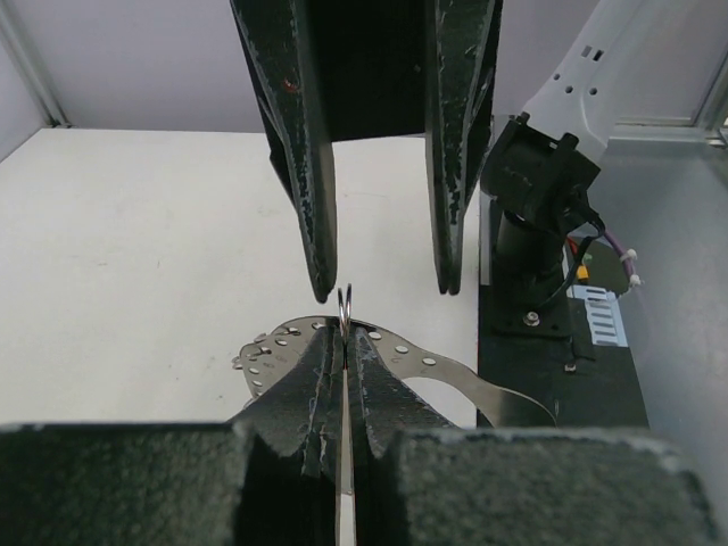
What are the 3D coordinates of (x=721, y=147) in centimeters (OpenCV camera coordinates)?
(46.2, -16.2, 64.3)

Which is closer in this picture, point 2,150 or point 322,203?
point 322,203

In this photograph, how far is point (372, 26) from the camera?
16.0cm

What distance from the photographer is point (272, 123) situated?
0.133m

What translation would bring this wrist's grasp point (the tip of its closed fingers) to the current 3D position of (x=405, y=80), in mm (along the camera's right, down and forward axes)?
(20, -87, 23)

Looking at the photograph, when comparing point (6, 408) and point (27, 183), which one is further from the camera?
point (27, 183)

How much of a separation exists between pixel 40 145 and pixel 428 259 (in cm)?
63.9

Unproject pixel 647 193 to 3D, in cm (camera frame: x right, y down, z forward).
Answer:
(33.4, -9.3, 58.7)

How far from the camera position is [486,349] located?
1.443ft

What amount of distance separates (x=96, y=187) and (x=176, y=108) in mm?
203

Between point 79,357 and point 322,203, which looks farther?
point 79,357

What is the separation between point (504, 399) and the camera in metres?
0.403

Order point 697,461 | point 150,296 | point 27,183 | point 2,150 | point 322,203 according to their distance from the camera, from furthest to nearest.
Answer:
point 2,150
point 27,183
point 150,296
point 697,461
point 322,203

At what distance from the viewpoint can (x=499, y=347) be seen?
1.446 ft

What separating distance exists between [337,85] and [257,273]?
36.8cm

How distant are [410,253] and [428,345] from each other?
12.4 centimetres

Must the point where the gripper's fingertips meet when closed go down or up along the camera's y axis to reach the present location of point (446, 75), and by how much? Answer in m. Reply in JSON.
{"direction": "up", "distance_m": 0.070}

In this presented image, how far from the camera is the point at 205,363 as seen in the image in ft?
1.452

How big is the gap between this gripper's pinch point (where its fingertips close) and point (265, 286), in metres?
0.371

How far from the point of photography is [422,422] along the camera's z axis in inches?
3.08

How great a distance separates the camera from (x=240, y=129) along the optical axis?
2.579ft

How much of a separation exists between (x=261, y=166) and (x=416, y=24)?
1.741 feet

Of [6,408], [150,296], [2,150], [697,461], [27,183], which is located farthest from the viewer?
[2,150]

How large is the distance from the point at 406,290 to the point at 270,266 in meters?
0.148

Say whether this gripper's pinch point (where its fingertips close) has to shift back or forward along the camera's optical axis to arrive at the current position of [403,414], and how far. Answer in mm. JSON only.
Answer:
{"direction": "back", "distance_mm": 68}

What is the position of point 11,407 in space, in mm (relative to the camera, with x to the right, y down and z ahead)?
(-308, 118, 419)

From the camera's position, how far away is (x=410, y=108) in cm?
18.0
